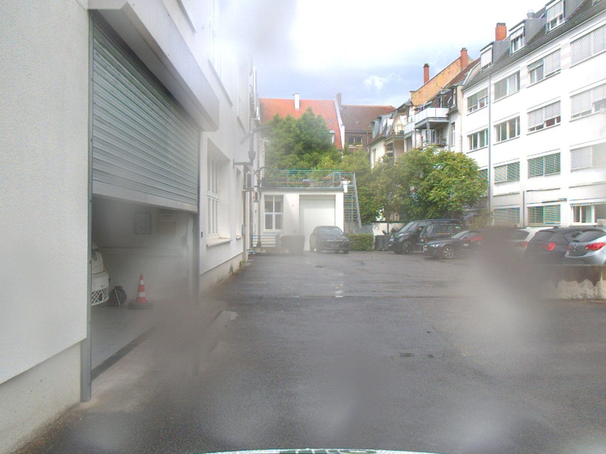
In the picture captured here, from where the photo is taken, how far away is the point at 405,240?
35249 millimetres

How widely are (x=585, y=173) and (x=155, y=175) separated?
109 feet

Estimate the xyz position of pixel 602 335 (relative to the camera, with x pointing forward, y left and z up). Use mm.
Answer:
(8355, -4054, -1407)

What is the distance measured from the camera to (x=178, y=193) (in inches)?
368

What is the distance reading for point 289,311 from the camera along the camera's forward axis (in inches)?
426

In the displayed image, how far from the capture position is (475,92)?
50.4 metres

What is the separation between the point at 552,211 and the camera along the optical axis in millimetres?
38835

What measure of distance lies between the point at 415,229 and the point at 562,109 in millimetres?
12031

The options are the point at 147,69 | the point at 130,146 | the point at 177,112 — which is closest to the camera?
the point at 130,146

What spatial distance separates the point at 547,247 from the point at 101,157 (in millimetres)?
16530

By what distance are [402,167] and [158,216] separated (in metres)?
39.6

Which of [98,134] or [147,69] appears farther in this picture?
[147,69]

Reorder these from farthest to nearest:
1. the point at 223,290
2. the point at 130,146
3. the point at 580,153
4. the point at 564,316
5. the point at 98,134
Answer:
the point at 580,153
the point at 223,290
the point at 564,316
the point at 130,146
the point at 98,134

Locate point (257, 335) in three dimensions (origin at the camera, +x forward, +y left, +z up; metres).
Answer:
(8.46, 0.63, -1.43)

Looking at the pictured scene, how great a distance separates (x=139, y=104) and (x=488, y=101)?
45.0 m

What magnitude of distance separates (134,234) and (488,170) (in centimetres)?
4086

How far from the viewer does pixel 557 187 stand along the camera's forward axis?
38081 millimetres

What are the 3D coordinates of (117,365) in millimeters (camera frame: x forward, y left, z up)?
(6560, 1996, -1420)

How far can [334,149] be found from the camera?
7143 cm

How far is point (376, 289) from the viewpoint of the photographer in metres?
13.5

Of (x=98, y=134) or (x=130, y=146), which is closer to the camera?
(x=98, y=134)

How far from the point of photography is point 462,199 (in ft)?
146

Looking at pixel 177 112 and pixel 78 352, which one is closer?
pixel 78 352
